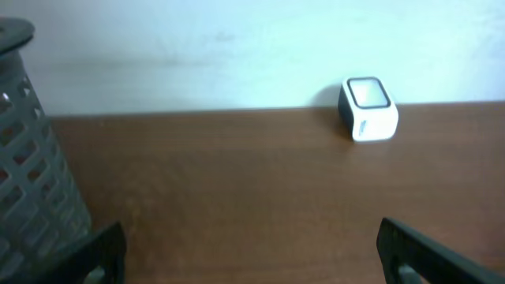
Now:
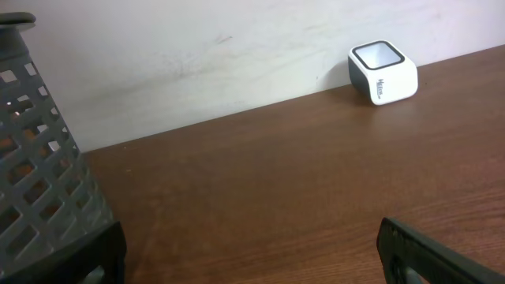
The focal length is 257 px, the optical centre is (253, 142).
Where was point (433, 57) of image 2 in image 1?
[414, 99]
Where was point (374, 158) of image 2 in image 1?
[343, 201]
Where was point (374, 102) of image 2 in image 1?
[354, 138]
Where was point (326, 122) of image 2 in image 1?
[307, 147]
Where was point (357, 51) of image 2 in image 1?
[351, 83]
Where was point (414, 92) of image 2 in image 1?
[390, 137]
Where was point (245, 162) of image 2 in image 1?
[225, 175]
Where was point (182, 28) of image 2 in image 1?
[183, 14]
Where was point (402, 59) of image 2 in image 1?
[388, 104]
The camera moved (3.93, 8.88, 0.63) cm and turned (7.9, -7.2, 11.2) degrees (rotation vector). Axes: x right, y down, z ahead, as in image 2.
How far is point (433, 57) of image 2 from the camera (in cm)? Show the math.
In image 1: (414, 99)
Lens distortion: small
With the camera's turn undone = (414, 99) rotated by (-7.9, 7.2, -11.2) degrees = (449, 97)
Parallax in y = 97 - 57 = 40 px
Pixels from centre = 97 - 142 = -45 px
Depth = (focal length * move down - pixels from centre * move ahead) / parallax = (257 * 8.88 - (-45) * 0.63) / 40 = (2282.16 - (-28.35)) / 40 = 2310.51 / 40 = 57.8 cm
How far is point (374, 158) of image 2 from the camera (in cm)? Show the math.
In image 1: (343, 201)
Lens distortion: small
With the camera's turn undone = (343, 201) rotated by (-7.9, 7.2, -11.2) degrees = (400, 220)
Parallax in y = 220 - 158 = 62 px
Pixels from centre = 220 - 142 = 78 px
Depth = (focal length * move down - pixels from centre * move ahead) / parallax = (257 * 8.88 - 78 * 0.63) / 62 = (2282.16 - 49.14) / 62 = 2233.02 / 62 = 36.0 cm
